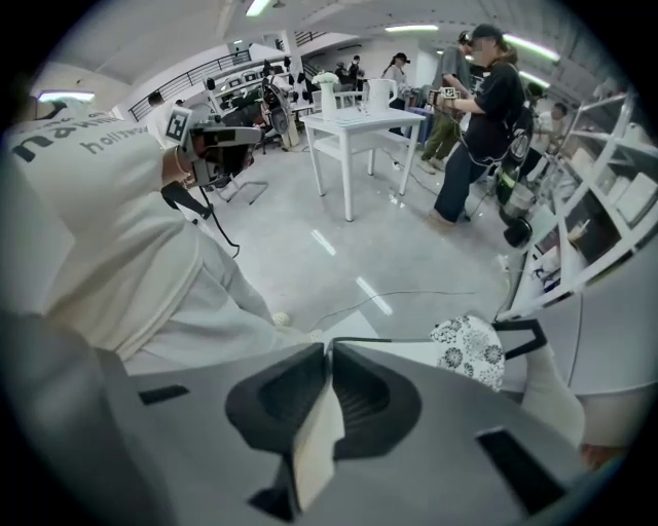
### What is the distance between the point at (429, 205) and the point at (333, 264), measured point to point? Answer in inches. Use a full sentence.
The straight-line distance between the point at (429, 205) and the point at (333, 264) is 45.7 in.

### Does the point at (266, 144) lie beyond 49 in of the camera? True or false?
true

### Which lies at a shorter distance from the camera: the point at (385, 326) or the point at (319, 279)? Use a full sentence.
Between the point at (385, 326) and the point at (319, 279), the one more in the foreground is the point at (385, 326).

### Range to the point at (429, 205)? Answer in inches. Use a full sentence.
The distance from the camera to the point at (429, 205) is 53.6 in.

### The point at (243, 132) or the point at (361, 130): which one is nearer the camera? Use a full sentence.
In this photo, of the point at (243, 132) and the point at (361, 130), the one closer to the camera is the point at (243, 132).

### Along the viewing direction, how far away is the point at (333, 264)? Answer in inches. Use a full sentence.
Relative to the camera, the point at (333, 264) sits at a depth of 46.0 in.

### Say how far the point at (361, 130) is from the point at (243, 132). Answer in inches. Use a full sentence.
Taking depth into account, the point at (361, 130) and the point at (243, 132) are 33.9 in apart.

